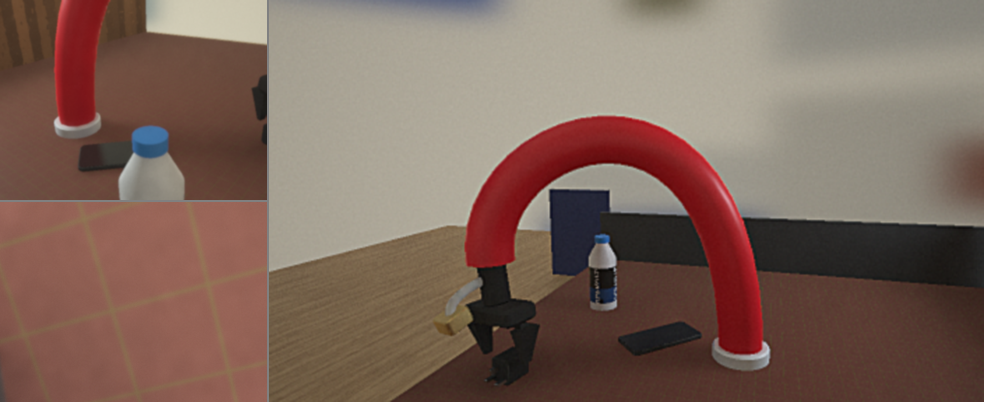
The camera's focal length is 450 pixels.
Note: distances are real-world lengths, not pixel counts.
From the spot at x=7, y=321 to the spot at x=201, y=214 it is 1.8 inches.
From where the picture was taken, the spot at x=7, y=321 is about 3.7 inches away.
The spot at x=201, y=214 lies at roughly 3.6 inches from the camera.
